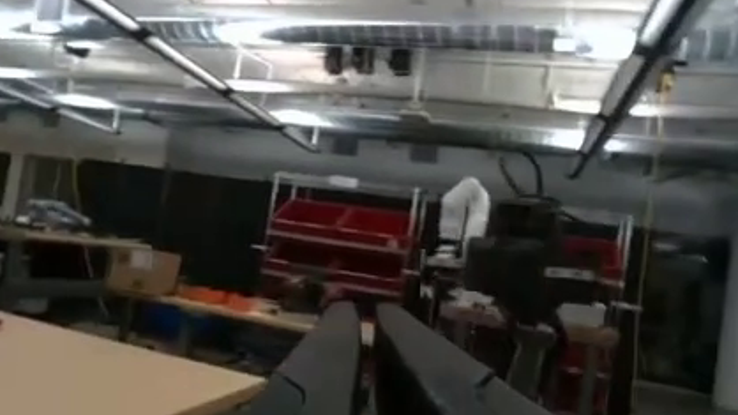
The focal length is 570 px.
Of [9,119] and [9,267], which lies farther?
[9,119]

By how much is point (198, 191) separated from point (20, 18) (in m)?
2.041

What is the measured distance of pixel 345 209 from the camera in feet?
17.640

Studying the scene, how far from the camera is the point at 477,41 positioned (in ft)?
12.562

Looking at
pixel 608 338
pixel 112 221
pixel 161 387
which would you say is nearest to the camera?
pixel 161 387

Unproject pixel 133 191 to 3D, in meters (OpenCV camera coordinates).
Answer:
(-2.265, -0.151, 5.324)

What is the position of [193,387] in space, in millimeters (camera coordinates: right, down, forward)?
(-319, 326, 998)

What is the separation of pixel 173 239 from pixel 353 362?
552.2 cm

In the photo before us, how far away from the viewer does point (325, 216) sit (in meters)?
5.372

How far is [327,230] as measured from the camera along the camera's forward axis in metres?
5.312

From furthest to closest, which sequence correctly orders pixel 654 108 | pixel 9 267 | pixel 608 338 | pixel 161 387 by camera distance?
pixel 654 108 > pixel 9 267 > pixel 608 338 > pixel 161 387

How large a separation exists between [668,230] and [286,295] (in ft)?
11.423

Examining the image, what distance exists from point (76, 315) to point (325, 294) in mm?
1926

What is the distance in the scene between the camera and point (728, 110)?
4.314m

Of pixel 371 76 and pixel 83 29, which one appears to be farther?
pixel 371 76

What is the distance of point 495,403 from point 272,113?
5.552 m

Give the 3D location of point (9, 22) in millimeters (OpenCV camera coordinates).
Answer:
(-2746, -1417, 4197)

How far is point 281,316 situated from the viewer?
3.343 metres

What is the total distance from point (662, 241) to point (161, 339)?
13.943 feet

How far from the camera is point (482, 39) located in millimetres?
3804

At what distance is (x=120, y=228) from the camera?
205.24 inches

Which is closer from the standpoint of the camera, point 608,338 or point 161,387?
point 161,387

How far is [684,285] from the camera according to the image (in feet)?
16.445
